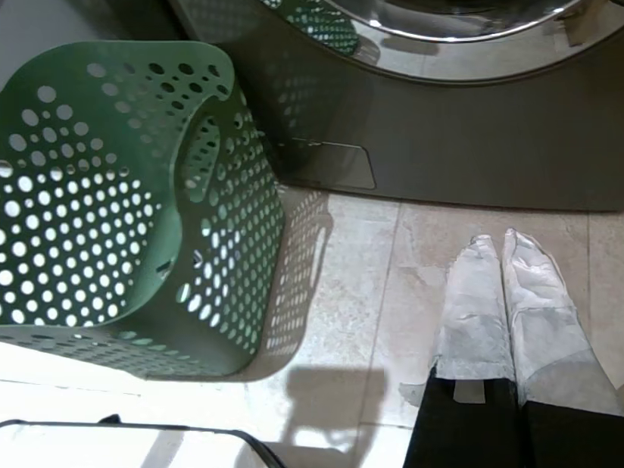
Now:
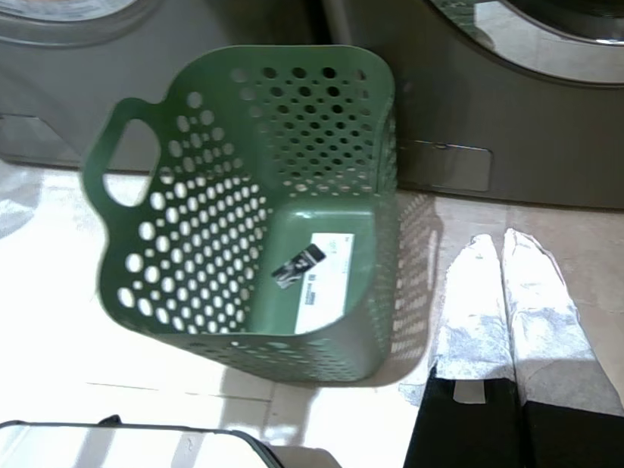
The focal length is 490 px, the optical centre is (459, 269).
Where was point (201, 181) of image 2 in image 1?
[57, 175]
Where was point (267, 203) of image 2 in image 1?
[154, 198]
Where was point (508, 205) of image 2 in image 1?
[400, 203]
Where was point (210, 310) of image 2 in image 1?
[68, 303]
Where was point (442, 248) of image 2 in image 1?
[329, 245]
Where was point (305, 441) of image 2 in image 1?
hidden
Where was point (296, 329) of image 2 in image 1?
hidden
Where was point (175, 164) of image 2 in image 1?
[17, 158]
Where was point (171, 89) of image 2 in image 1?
[11, 83]
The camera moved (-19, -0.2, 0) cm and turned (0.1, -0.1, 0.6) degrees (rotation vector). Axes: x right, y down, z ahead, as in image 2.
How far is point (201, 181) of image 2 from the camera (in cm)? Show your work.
Same point in image 1: (57, 175)
Lens distortion: too large to triangulate
Depth by eye ~ 63.9 cm
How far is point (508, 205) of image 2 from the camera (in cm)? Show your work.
Same point in image 1: (400, 203)
Lens distortion: small
Corrected for the turn = (400, 203) rotated by (-0.1, 0.1, -0.6) degrees = (400, 205)
Disparity in x = 400 - 508 = -108 px
Pixels from centre = 400 - 459 = -59 px
Depth = (focal length * move right - pixels from centre * move ahead) / disparity = (490 * (-19) - (-59) * 0) / (-108) = (-9310 - 0) / (-108) = -9310 / (-108) = 86.2 cm
